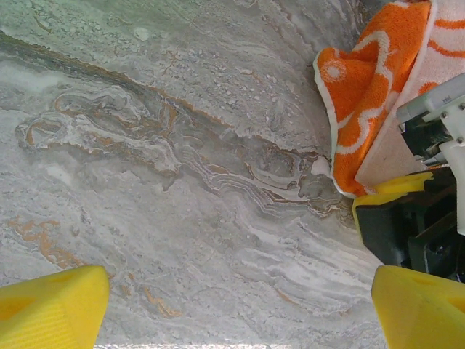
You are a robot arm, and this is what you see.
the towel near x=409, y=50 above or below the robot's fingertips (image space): above
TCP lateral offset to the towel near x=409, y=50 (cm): right: 13.3
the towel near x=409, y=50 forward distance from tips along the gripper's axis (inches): 6.9
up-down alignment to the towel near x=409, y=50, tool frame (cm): up: 6.4
